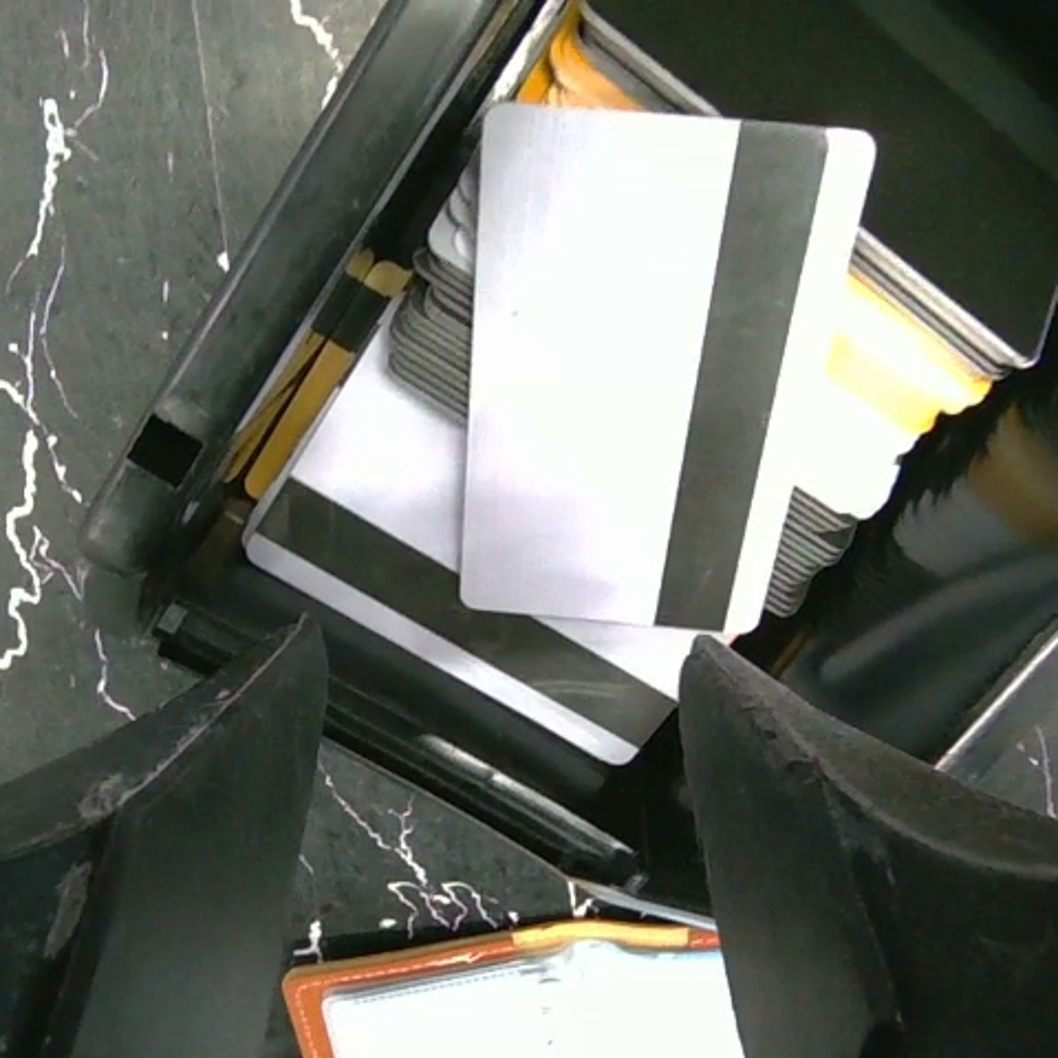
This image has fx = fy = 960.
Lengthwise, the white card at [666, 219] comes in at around 8 cm.
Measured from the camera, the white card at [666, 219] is 14 cm away.
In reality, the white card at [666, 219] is 5 cm wide.
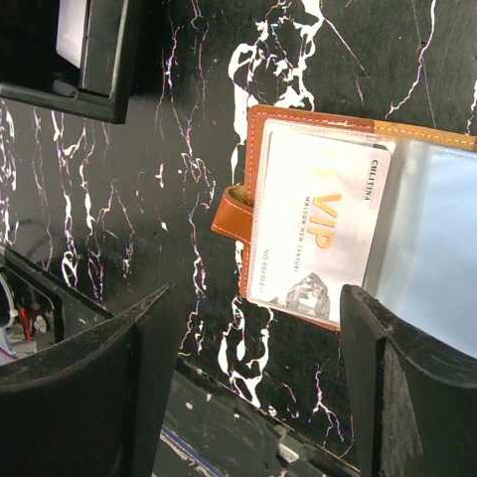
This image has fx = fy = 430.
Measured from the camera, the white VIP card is 19 cm away.
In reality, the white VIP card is 6 cm wide.
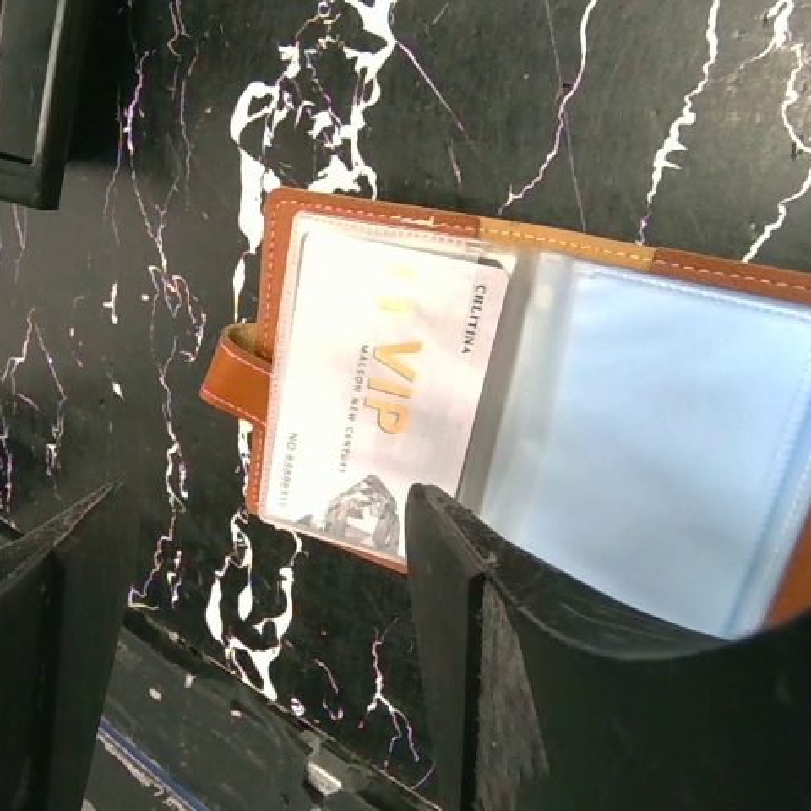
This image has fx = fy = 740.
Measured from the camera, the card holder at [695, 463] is 16 cm away.
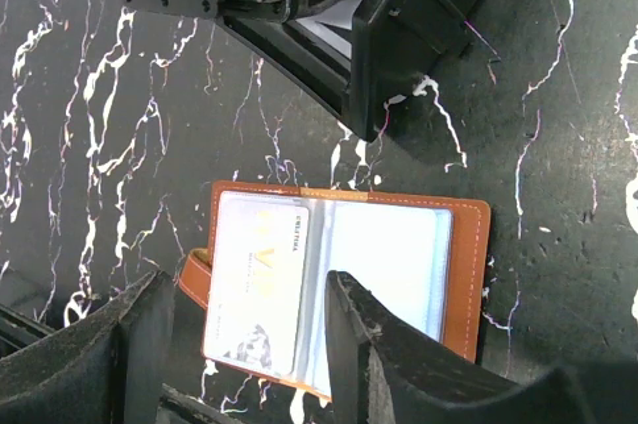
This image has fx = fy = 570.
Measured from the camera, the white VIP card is 31 cm away.
